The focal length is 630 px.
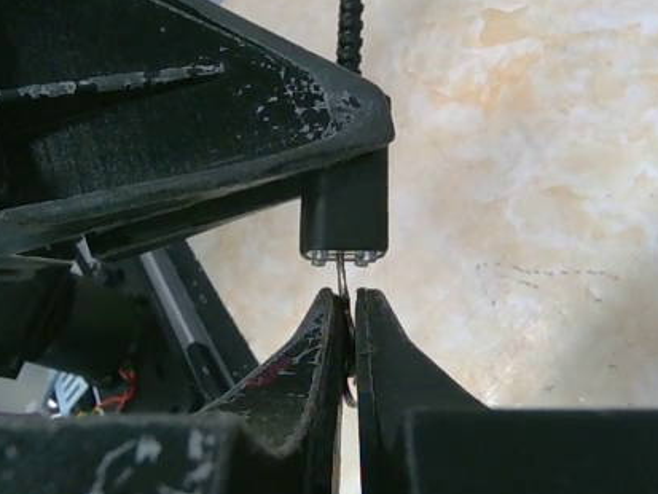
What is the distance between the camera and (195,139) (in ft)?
0.400

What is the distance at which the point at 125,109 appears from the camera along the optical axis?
0.121m

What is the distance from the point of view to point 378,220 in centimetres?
13.1

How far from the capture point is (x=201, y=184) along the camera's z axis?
0.385 ft

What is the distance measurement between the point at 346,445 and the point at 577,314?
0.207 metres

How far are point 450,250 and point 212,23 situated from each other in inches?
8.51

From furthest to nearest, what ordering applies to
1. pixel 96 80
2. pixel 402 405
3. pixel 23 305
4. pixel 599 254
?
pixel 23 305 → pixel 599 254 → pixel 96 80 → pixel 402 405

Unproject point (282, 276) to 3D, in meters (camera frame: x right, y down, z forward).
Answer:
(-0.028, 0.018, 0.389)

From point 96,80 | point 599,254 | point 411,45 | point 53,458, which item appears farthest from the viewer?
point 411,45

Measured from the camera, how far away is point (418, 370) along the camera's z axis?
3.66 inches

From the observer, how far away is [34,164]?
11.8 centimetres

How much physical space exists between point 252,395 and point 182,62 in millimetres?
69

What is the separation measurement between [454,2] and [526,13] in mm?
58

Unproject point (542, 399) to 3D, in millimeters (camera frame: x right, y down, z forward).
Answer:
(89, 63, 257)

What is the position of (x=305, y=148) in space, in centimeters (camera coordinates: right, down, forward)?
(-0.5, -1.9, 12.3)

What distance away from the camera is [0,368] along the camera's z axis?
35.6cm

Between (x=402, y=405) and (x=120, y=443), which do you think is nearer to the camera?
(x=120, y=443)

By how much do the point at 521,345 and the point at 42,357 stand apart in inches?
11.32

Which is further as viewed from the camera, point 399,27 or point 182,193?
point 399,27

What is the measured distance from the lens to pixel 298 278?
1.243 ft

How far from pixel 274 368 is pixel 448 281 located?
0.224 m

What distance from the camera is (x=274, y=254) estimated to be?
15.80 inches

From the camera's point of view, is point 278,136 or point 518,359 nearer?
point 278,136
